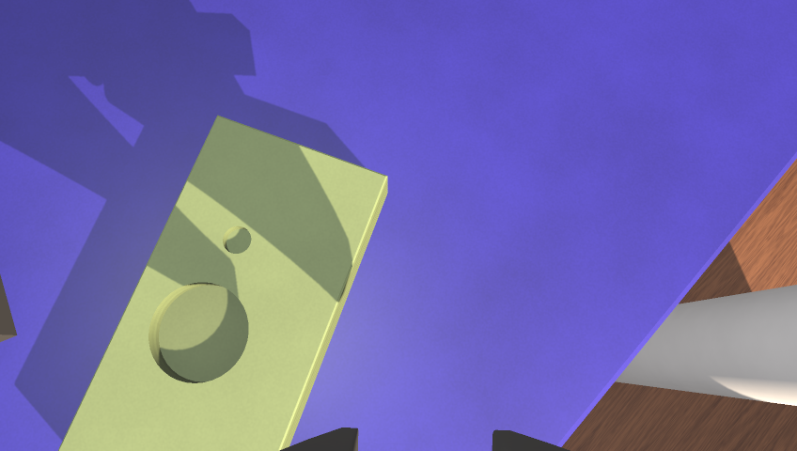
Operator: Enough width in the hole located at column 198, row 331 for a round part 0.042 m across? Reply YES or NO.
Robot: NO
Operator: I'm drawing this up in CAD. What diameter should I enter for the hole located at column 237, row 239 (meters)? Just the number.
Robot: 0.008
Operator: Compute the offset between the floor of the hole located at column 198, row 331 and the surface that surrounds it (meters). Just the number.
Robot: 0.007
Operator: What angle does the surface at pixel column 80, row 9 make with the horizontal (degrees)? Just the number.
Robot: 0
